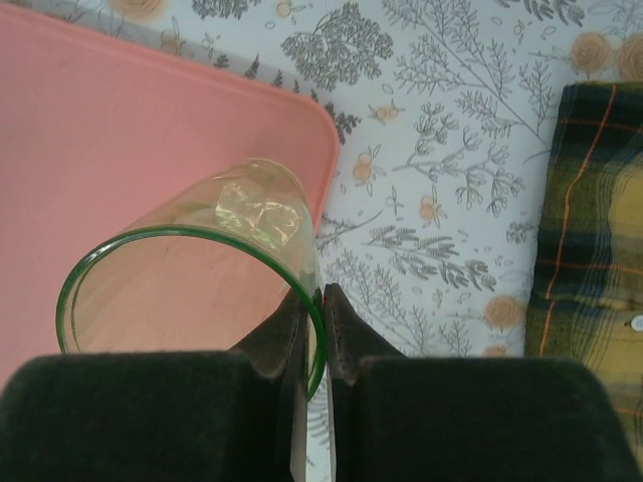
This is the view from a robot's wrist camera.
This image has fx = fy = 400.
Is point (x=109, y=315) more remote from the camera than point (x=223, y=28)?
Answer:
no
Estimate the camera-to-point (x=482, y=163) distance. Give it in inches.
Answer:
11.5 in
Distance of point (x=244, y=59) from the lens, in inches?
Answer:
10.6 in
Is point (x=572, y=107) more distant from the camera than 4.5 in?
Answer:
yes
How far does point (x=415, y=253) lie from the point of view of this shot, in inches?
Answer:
11.9 in
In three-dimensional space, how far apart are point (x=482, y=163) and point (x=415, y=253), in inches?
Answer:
3.3 in
